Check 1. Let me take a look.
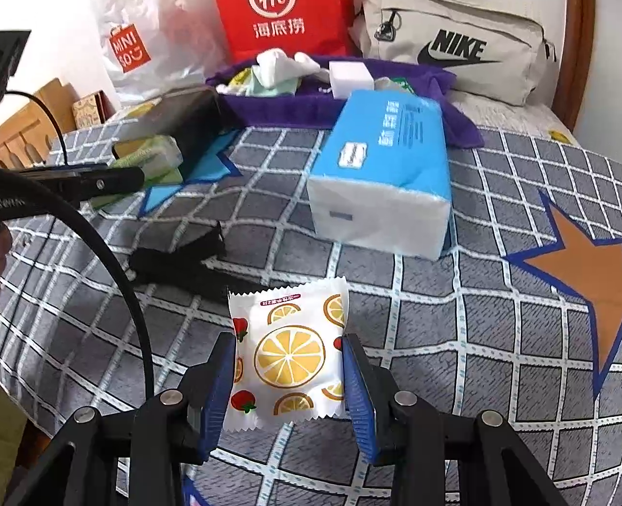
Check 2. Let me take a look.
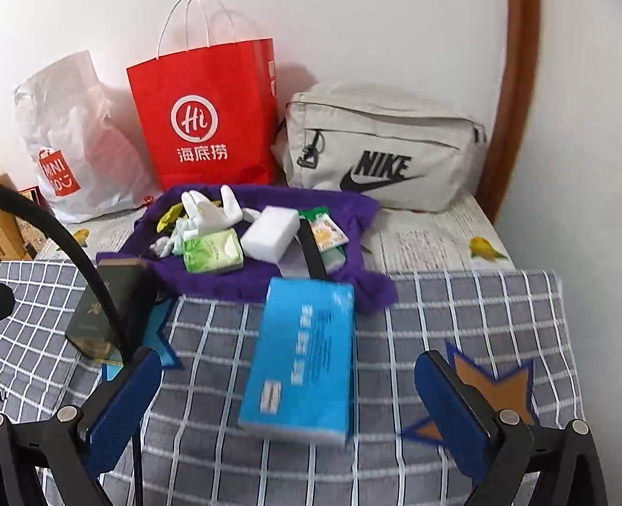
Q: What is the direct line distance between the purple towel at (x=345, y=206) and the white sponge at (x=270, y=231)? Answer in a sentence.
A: Going straight from the purple towel at (x=345, y=206) to the white sponge at (x=270, y=231) covers 13.6 centimeters.
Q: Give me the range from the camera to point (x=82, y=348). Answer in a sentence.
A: Along the camera's viewing axis, point (x=82, y=348) is 26.0 centimeters out.
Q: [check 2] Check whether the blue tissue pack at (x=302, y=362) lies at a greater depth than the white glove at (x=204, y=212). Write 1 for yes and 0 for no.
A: 0
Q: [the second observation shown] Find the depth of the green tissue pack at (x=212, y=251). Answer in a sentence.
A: The range from the camera to the green tissue pack at (x=212, y=251) is 37.0 centimeters.
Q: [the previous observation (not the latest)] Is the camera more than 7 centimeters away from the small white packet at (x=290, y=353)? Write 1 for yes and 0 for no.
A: 1
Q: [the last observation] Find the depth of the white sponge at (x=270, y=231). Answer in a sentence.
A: Seen from the camera, the white sponge at (x=270, y=231) lies at a depth of 38.8 centimeters.
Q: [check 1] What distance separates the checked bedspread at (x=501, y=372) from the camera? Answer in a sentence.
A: The camera sees the checked bedspread at (x=501, y=372) at a depth of 13.0 centimeters.
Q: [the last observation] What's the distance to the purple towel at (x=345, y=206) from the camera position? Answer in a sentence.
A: In camera coordinates, the purple towel at (x=345, y=206) has a depth of 46.0 centimeters.
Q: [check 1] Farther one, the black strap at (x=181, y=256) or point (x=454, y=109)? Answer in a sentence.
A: In terms of distance to the camera, between the black strap at (x=181, y=256) and point (x=454, y=109) the larger belongs to point (x=454, y=109).
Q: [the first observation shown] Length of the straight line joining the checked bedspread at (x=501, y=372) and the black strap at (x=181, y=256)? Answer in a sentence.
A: The checked bedspread at (x=501, y=372) and the black strap at (x=181, y=256) sit about 22.7 centimeters from each other.
